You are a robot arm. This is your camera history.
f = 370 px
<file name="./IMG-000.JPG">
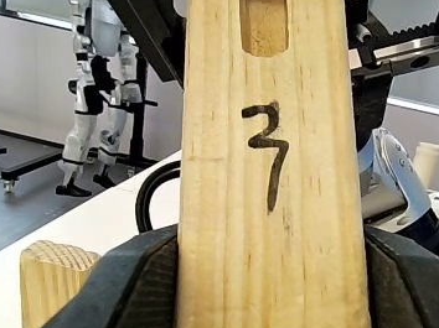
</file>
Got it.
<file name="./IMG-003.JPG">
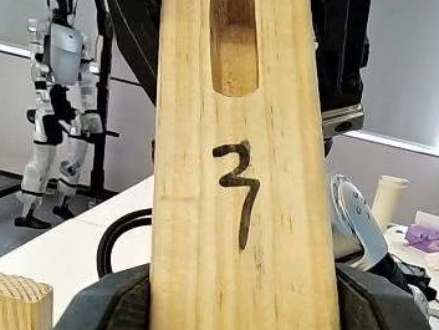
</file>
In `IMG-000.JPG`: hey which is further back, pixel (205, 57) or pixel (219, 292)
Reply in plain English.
Pixel (205, 57) is further away.

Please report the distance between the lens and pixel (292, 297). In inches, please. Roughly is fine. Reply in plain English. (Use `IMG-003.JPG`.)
3 inches or so.

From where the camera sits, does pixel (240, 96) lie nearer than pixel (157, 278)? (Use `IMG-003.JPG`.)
nope

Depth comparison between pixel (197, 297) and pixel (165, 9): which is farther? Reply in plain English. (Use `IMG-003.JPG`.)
Pixel (165, 9) is more distant.

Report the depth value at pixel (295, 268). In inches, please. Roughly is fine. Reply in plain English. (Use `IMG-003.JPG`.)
About 3 inches.

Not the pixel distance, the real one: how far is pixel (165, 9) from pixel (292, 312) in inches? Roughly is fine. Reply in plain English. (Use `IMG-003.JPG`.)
About 4 inches apart.

